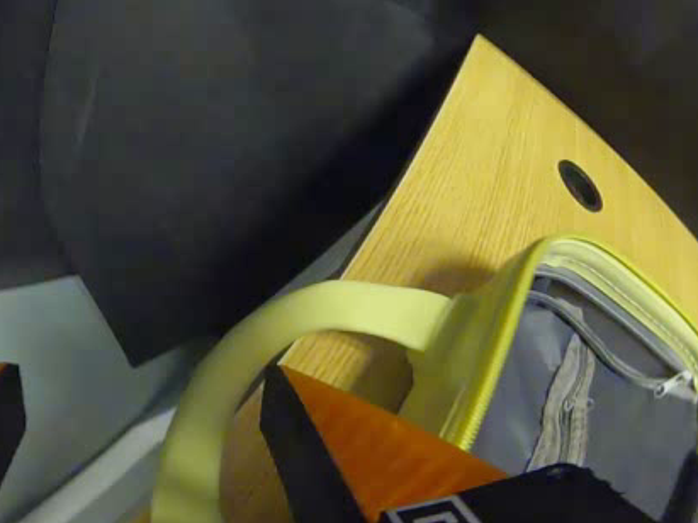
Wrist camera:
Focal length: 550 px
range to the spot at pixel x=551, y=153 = 0.49 m.
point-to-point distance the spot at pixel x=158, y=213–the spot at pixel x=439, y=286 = 0.48 m.
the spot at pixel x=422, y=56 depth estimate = 0.59 m.
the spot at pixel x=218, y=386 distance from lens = 0.15 m.
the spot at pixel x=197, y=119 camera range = 0.57 m.
